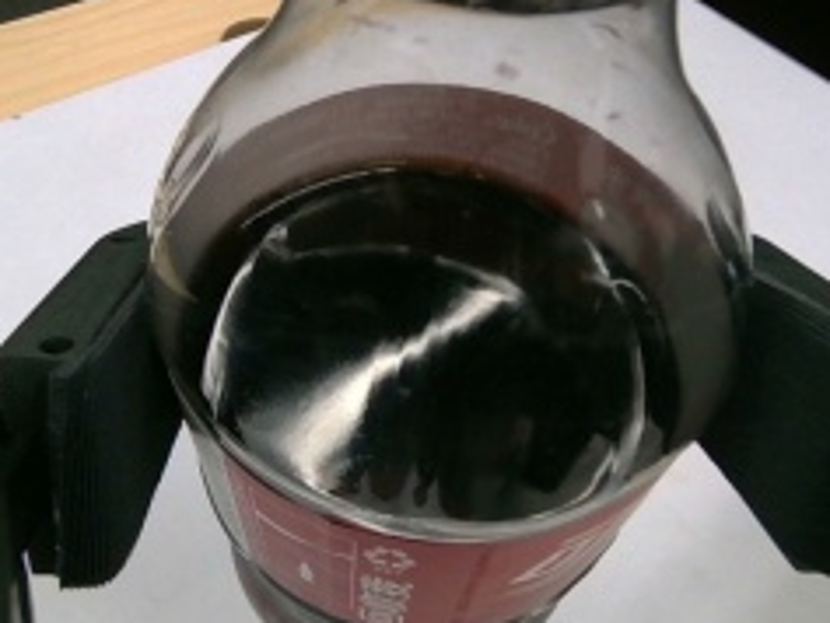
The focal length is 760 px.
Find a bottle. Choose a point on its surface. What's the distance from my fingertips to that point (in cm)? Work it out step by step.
Where the fingertips would meet: pixel (439, 276), depth ≈ 11.2 cm
Bottle: pixel (450, 260), depth ≈ 6.7 cm
Ahead = object depth - fingertip depth = 6.7 - 11.2 = -4.5 cm
Right of the fingertips ≈ -0.3 cm
Down from the fingertips ≈ -0.2 cm
Distance = √(ahead² + right² + down²) = √((-4.5)² + (-0.3)² + (-0.2)²) = 4.5 cm
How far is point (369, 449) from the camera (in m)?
0.07
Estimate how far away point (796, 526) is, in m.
0.09
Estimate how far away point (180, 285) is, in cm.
7.7
